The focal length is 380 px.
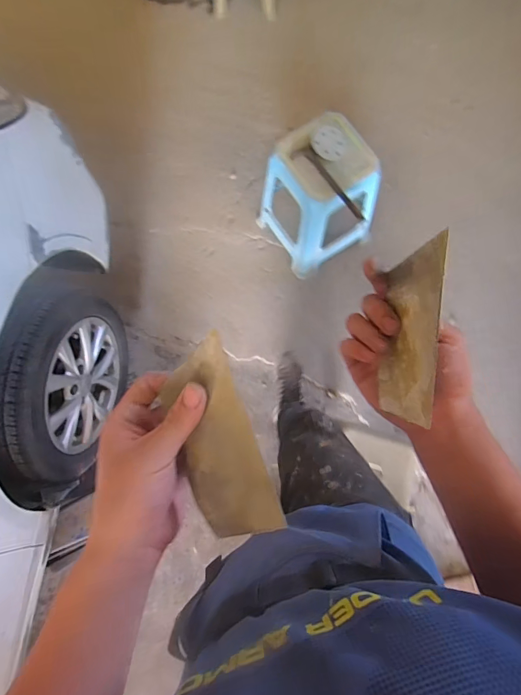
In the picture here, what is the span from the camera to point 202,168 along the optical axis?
1860 mm

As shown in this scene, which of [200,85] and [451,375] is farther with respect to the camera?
[200,85]

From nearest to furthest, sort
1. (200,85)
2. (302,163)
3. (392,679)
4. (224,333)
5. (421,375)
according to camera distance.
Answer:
(392,679), (421,375), (302,163), (224,333), (200,85)

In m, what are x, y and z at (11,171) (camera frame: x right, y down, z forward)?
(-0.575, -0.407, 0.878)

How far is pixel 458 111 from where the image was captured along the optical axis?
1.858m

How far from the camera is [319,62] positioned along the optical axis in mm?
1944

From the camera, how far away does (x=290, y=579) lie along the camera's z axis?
371mm

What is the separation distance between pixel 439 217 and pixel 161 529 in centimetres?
233.1

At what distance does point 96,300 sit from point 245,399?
68.8 centimetres

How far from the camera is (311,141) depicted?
1230 mm

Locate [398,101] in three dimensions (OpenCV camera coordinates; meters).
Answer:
(0.703, -1.251, 1.936)

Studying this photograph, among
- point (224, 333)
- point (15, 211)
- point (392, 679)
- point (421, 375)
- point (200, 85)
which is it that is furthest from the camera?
point (200, 85)

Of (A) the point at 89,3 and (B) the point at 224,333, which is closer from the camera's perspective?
(B) the point at 224,333

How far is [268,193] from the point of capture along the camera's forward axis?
1.534 metres

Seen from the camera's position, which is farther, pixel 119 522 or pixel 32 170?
pixel 32 170

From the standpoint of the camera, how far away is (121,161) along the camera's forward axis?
185.8 centimetres

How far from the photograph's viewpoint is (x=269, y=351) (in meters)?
1.647

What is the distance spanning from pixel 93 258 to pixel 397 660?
122.3cm

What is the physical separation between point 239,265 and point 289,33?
1.324 meters

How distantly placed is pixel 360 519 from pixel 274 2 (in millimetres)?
2548

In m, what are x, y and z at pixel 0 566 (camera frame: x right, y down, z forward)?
(-0.563, 0.475, 0.825)

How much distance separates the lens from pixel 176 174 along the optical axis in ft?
6.105

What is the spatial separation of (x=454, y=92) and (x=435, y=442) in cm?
211.8
